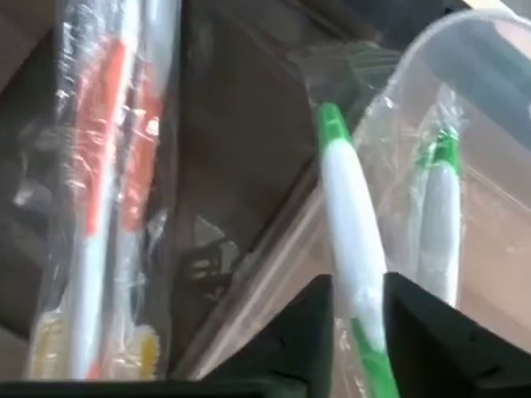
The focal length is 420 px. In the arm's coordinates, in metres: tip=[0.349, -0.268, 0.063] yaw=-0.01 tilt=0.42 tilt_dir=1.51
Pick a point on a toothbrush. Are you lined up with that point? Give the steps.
Toothbrush: at (351, 217)
Going straight down, the gripper lands at: (356, 286)
Gap right in the picture ≈ -0.001 m
Gap up in the picture ≈ 0.019 m
Picture right, in the arm's axes = (cos(yaw), sin(yaw)) = (cos(-0.01), sin(-0.01)) = (1.000, -0.010)
Picture up, in the arm's axes = (-sin(yaw), cos(yaw)) = (0.010, 1.000)
Move = gap right × picture right + gap up × picture up = -0.001 × (1.000, -0.010) + 0.019 × (0.010, 1.000) = (-0.001, 0.019) m
Goal = tip + move = (0.349, -0.268) + (-0.001, 0.019) = (0.348, -0.249) m
Distance to move = √((-0.001)² + 0.019²) = 0.019 m
Lined up (within 0.02 m)? 0.019 < 0.02, so yes
